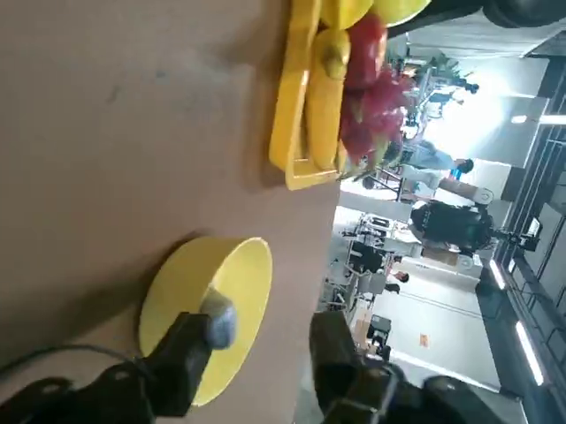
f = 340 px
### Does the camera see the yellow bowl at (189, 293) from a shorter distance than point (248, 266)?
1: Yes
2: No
1: Yes

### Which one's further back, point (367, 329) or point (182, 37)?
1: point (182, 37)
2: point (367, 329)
2: point (367, 329)

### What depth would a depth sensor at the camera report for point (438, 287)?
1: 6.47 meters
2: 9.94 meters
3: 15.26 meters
1: 6.47 meters

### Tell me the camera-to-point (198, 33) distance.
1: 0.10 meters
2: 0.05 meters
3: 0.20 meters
3: 0.20 meters

